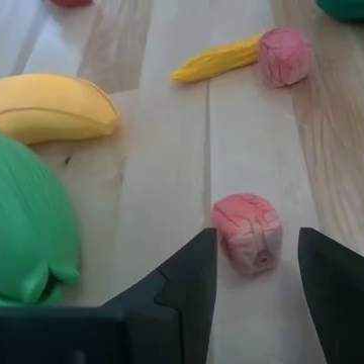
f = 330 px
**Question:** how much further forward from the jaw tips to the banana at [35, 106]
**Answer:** Around 2.6 inches.

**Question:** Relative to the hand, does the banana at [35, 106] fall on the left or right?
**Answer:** Left.

